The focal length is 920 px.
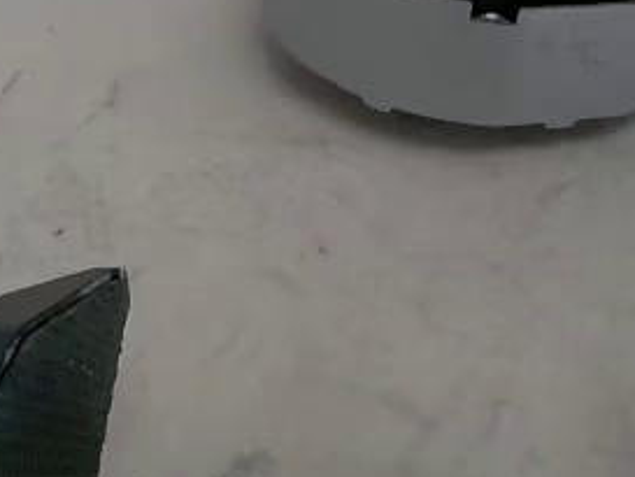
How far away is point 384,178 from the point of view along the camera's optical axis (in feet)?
0.558

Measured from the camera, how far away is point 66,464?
3.35 inches

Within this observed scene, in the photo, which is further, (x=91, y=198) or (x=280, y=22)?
(x=280, y=22)

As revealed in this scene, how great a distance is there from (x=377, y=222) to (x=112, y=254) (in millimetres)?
45

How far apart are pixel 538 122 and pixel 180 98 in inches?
2.82

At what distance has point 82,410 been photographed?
0.298 ft

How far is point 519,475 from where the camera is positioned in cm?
12.3

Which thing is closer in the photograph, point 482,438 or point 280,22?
point 482,438

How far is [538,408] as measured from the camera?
0.131 metres

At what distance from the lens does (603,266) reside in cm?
15.4

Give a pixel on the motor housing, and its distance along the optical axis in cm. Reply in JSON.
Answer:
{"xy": [475, 47], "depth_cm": 17.0}

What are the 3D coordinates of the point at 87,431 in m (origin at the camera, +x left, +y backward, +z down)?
(0.023, -0.092, 0.019)

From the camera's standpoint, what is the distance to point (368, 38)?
0.177 m

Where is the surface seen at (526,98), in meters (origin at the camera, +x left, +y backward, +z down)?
(-0.040, -0.174, -0.027)

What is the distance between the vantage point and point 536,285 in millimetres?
150

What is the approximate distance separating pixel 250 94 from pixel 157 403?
0.262ft

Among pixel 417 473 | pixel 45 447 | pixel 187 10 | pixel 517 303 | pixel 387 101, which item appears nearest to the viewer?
pixel 45 447

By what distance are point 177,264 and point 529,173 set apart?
6.8cm
